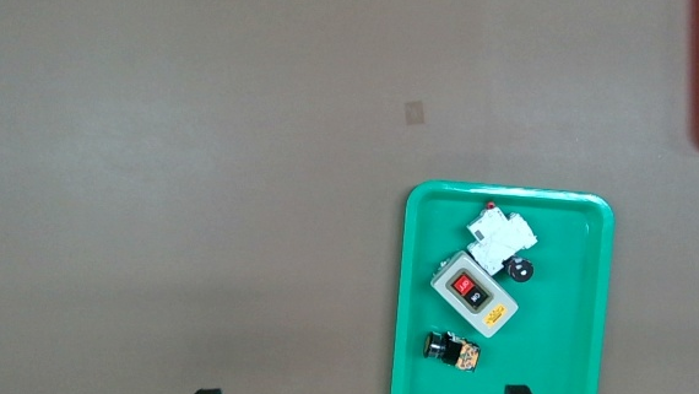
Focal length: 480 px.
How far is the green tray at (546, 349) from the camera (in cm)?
61.4
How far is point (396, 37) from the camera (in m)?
0.61
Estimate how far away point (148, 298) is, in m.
0.63
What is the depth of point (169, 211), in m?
0.62
